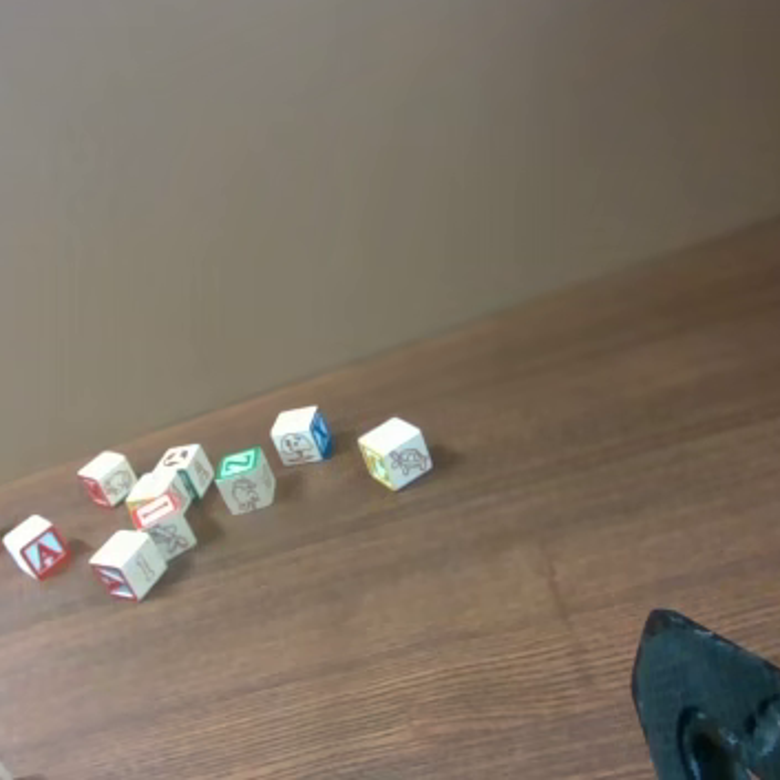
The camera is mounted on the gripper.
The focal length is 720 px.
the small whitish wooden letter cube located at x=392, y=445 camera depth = 17.5 in
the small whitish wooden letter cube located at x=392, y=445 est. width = 1.6 in
